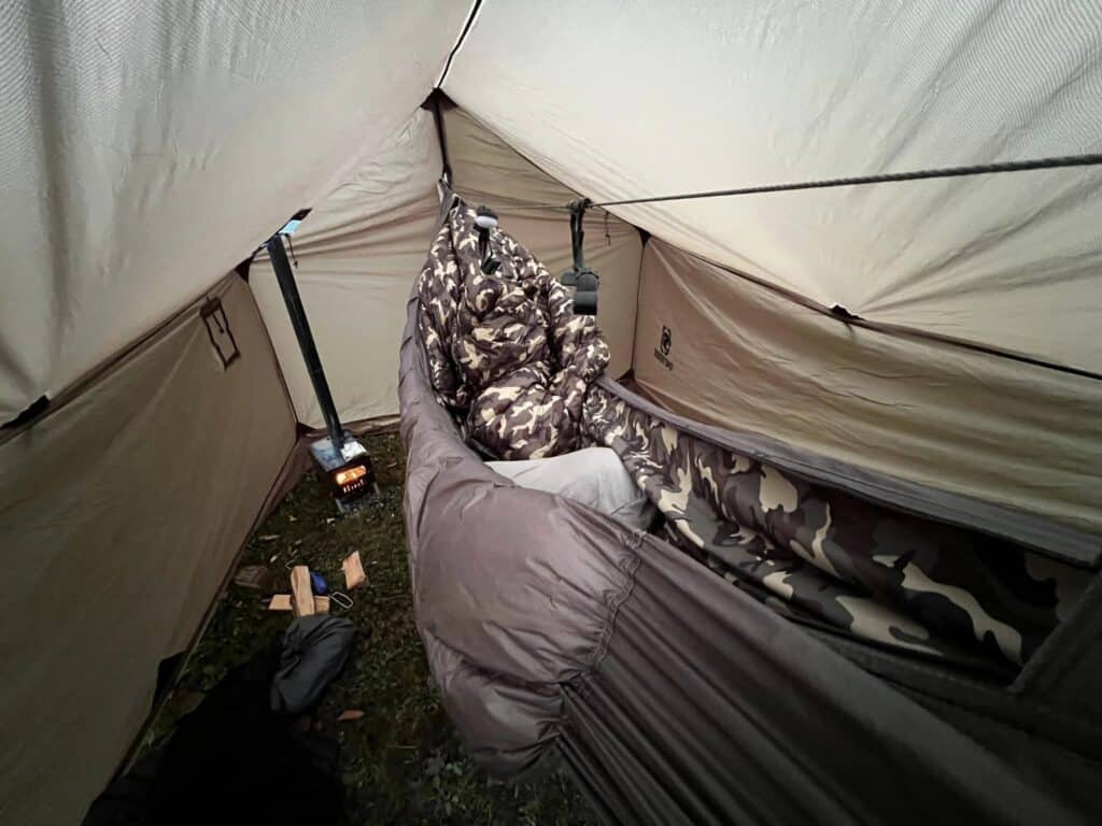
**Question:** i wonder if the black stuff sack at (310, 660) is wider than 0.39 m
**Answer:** No

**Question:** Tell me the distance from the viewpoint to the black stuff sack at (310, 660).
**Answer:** 1.55 m

